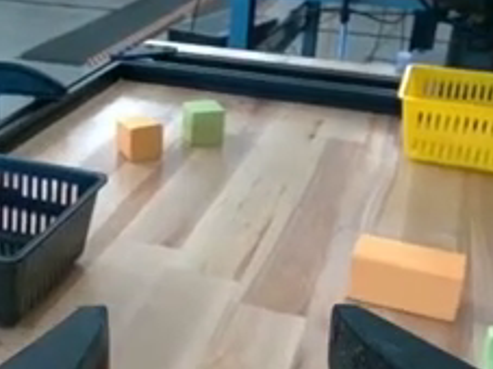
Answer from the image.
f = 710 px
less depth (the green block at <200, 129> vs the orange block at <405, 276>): orange block
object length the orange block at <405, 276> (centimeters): 5.8
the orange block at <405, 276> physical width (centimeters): 3.6
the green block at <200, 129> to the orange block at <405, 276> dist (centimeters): 27.2
